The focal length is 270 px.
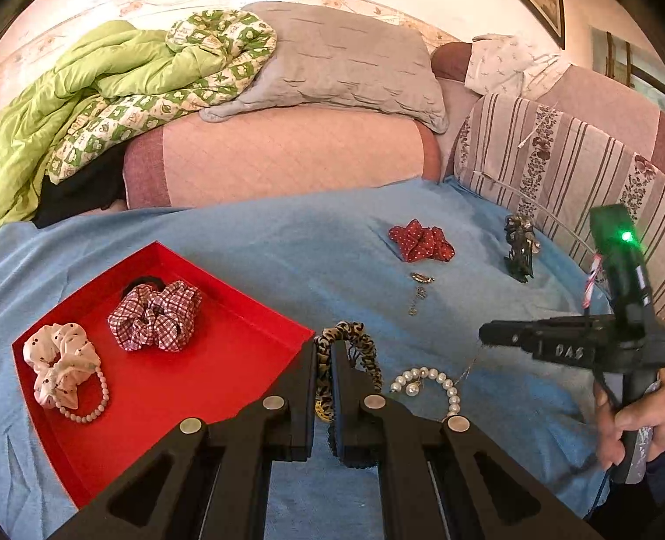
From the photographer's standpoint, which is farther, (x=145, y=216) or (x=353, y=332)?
(x=145, y=216)

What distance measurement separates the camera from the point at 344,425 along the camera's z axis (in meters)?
0.070

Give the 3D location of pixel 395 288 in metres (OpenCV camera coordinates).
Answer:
(0.077, 0.023, 0.326)

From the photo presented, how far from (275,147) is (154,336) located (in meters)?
0.436

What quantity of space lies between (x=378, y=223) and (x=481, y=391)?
0.320 meters

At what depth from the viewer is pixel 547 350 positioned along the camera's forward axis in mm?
124

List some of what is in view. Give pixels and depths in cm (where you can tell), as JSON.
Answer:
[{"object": "pink bead bracelet", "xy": [93, 402]}, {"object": "green quilt", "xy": [85, 96]}, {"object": "red box", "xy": [221, 372], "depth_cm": 20.3}, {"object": "leopard-print hair band", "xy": [346, 337]}, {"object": "white spotted scrunchie", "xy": [61, 363]}, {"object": "checked scrunchie", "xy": [155, 315], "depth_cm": 20.8}]

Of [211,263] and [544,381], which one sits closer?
[544,381]

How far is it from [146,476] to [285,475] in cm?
14.0

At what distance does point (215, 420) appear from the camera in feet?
0.549

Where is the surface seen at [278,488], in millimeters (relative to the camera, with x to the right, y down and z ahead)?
(-35, 149, 136)

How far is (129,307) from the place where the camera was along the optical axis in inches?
7.65

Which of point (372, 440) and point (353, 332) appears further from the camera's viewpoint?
point (353, 332)

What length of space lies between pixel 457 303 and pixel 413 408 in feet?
0.539

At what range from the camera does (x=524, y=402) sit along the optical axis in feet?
0.648

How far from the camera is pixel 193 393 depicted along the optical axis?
0.594 ft

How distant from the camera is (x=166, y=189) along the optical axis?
0.434 meters

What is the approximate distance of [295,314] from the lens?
0.273 metres
